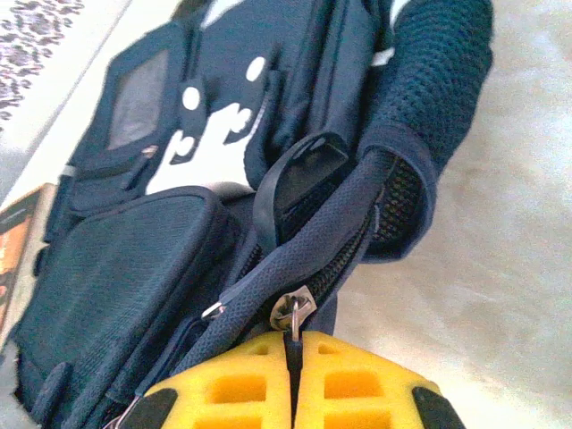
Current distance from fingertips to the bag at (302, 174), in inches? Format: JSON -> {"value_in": 1.9}
